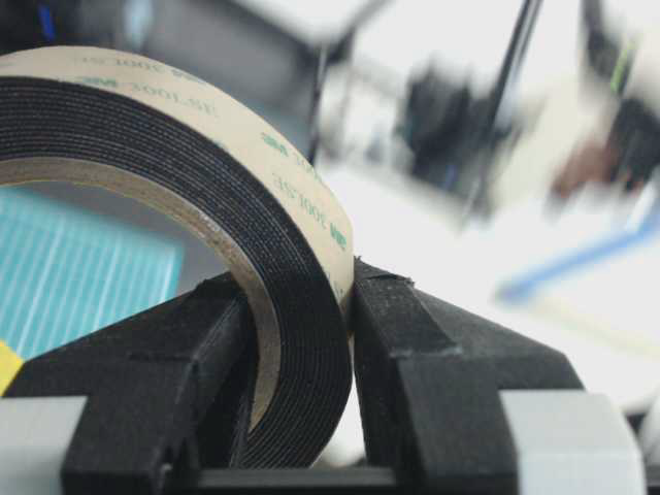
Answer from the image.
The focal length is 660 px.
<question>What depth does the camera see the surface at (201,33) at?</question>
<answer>I'd estimate 0.779 metres.</answer>
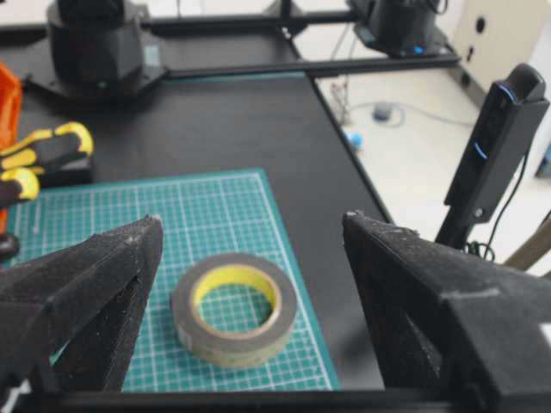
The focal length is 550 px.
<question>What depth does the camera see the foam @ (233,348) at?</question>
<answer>I'd estimate 0.481 metres.</answer>
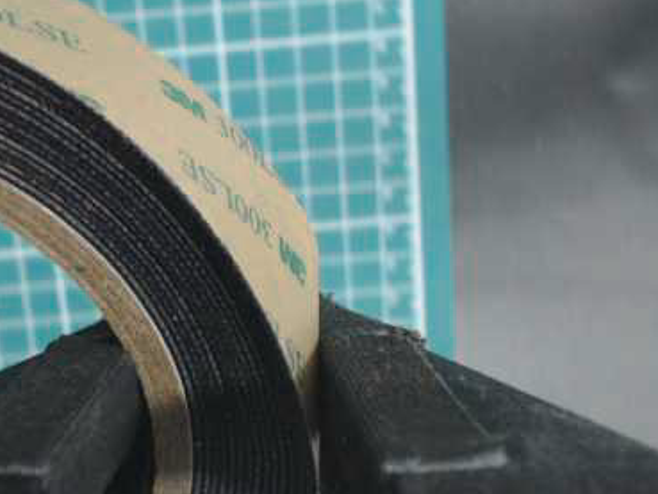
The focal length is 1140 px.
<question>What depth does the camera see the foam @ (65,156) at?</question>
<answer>I'd estimate 0.105 metres.</answer>
